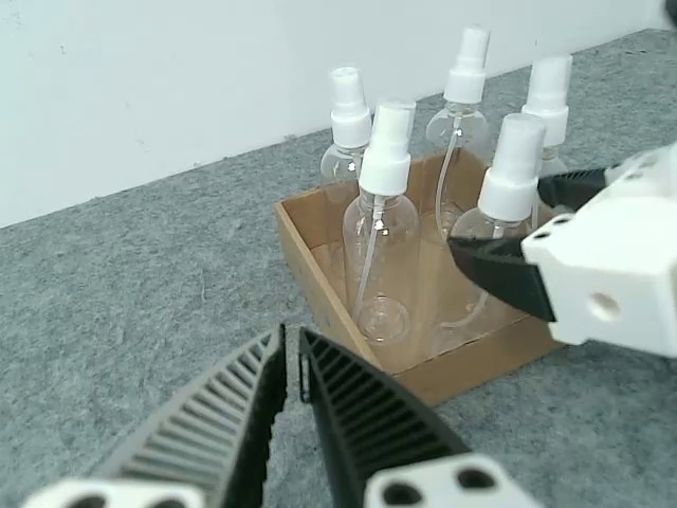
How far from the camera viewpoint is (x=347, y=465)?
0.269ft

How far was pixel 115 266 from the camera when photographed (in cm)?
37.1

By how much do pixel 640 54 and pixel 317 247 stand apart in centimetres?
51.1

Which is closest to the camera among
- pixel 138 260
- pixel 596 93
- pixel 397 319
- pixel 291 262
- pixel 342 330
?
pixel 342 330

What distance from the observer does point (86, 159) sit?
16.67 inches

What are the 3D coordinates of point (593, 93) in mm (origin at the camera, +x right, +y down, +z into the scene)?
(281, -177, 523)

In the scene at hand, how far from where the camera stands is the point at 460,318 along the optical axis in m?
0.30

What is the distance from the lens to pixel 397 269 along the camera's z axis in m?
0.27

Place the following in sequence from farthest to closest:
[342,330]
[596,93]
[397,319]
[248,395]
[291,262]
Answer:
1. [596,93]
2. [291,262]
3. [397,319]
4. [342,330]
5. [248,395]

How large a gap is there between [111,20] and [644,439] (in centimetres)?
44.9

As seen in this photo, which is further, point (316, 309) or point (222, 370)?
point (316, 309)

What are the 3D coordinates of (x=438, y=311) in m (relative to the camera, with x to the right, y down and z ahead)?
(0.066, 0.036, 0.310)

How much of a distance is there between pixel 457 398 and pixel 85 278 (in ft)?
0.93

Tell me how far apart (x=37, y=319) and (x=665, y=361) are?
1.319 ft

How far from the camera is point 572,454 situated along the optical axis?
0.781 feet

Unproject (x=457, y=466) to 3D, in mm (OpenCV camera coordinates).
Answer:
(19, 33, 76)

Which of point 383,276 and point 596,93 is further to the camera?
point 596,93

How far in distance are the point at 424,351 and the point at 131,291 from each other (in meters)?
0.21

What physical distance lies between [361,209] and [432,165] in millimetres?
134

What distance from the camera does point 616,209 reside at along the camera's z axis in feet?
0.49

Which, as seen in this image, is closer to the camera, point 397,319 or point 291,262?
point 397,319

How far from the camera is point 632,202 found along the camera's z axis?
5.79 inches

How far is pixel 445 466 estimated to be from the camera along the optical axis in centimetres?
7.6
